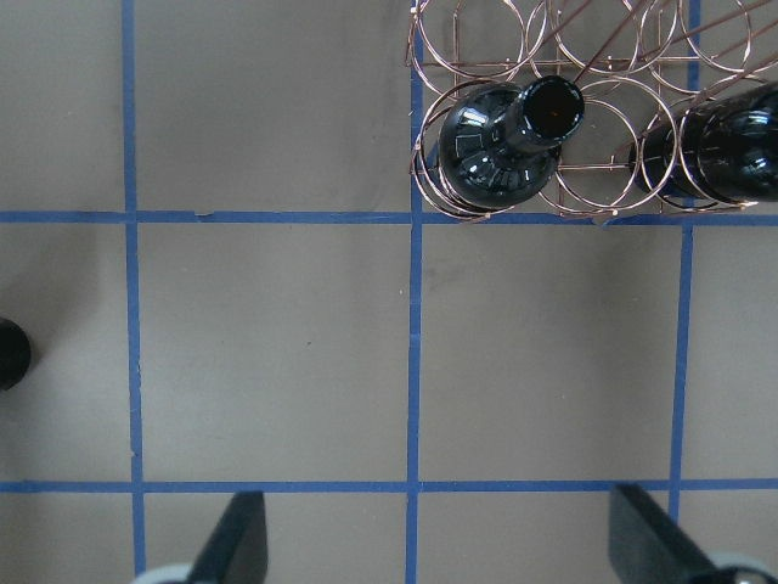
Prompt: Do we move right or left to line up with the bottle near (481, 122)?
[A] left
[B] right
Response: B

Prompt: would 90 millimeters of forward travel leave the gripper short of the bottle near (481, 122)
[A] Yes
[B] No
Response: A

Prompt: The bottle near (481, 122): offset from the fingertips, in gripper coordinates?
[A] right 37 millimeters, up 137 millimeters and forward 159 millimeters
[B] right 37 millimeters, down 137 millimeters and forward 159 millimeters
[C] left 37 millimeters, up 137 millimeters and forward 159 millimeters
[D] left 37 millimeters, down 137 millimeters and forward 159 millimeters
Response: A

